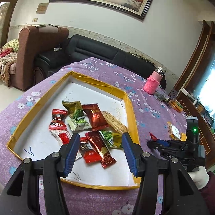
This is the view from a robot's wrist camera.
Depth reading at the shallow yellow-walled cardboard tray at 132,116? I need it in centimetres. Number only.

27.8

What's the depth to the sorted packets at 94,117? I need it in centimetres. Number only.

23.0

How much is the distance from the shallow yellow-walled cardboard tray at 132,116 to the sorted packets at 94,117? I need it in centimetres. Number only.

11.1

